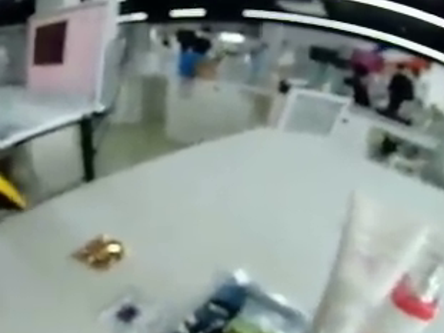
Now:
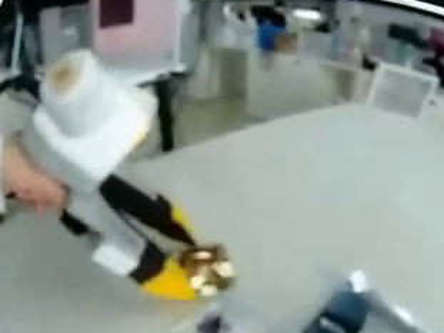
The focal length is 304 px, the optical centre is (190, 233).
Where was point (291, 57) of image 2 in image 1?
[211, 84]
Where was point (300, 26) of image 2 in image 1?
[224, 49]
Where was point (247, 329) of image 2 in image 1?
[152, 313]
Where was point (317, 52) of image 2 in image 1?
[237, 77]
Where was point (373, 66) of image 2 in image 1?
[286, 91]
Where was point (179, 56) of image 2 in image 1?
[100, 97]
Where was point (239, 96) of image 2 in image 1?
[159, 121]
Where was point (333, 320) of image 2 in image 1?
[219, 305]
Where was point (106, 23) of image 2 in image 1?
[39, 61]
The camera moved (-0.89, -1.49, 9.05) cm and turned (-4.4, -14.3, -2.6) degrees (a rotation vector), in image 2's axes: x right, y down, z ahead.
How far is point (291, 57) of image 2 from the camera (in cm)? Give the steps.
Same point in image 1: (211, 84)
Lens distortion: too large to triangulate
Estimated depth ≈ 213.1 cm
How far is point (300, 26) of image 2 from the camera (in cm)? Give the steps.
Same point in image 1: (224, 49)
Lens distortion: too large to triangulate
Estimated depth ≈ 259.6 cm
